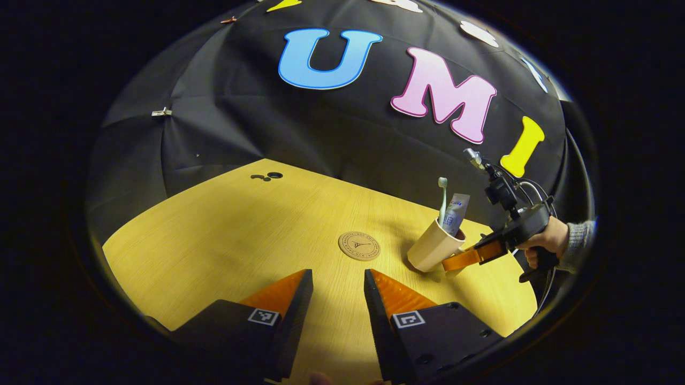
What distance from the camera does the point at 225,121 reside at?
20.71 inches

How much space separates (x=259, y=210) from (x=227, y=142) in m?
0.483

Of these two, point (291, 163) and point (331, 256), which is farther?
point (291, 163)

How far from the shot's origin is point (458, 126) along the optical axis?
1.394ft

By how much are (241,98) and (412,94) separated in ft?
2.051

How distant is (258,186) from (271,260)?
0.975 ft

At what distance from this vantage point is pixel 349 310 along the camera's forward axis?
0.188 m

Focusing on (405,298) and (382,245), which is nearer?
(405,298)

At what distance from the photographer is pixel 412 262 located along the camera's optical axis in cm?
30.0

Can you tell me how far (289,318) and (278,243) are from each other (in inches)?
9.10

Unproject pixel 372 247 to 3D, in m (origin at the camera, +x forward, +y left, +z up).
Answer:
(0.341, -0.062, -0.123)

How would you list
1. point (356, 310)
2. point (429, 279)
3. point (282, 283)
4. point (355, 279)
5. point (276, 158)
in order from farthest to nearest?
point (276, 158), point (429, 279), point (355, 279), point (356, 310), point (282, 283)

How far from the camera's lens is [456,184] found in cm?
55.4

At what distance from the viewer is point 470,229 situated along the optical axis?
21.89 inches

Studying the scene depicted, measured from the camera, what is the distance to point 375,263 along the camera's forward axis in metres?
0.298

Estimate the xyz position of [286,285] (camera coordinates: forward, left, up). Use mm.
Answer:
(110, 44, -78)

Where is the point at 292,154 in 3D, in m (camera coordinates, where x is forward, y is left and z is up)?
(0.639, 0.197, 0.187)

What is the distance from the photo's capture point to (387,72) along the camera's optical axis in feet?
1.228

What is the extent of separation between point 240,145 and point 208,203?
1.360 ft

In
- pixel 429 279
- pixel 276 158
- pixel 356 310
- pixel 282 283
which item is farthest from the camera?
pixel 276 158

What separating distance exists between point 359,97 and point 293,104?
0.229 m

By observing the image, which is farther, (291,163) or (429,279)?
(291,163)

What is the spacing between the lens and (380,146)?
0.542 meters
